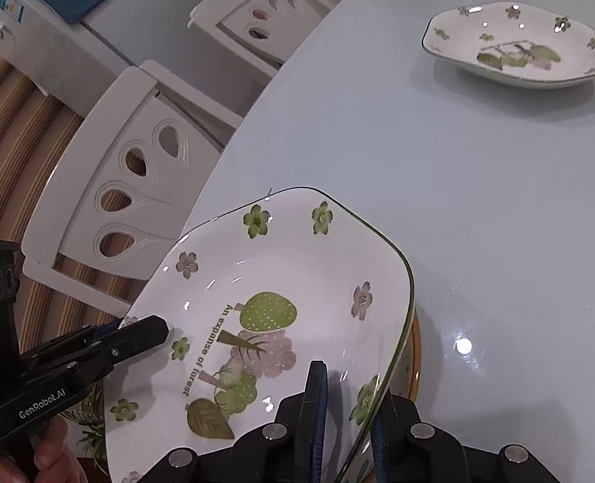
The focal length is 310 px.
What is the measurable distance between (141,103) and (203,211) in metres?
0.236

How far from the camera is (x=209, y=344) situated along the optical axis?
0.171 m

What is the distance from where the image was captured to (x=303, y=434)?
71 millimetres

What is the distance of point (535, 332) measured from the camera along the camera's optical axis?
117 mm

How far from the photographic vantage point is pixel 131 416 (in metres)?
0.151

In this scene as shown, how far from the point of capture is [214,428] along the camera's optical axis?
140mm

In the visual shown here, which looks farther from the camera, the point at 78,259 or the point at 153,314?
the point at 78,259

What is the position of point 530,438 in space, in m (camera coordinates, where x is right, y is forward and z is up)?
(0.111, 0.093, -0.092)

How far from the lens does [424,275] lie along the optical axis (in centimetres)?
16.7

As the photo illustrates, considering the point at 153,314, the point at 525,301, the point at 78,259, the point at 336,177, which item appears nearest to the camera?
the point at 525,301

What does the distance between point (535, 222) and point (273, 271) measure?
15.9 cm

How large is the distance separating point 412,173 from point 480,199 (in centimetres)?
5.4

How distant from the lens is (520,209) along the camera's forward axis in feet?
0.496

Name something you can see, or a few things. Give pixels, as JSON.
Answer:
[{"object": "yellow-rimmed dish", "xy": [413, 364]}]

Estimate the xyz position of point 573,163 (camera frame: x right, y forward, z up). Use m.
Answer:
(0.181, 0.141, 0.064)

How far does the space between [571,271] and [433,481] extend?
14.7cm

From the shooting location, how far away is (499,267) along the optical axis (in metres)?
0.144

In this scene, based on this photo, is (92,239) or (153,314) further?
(92,239)
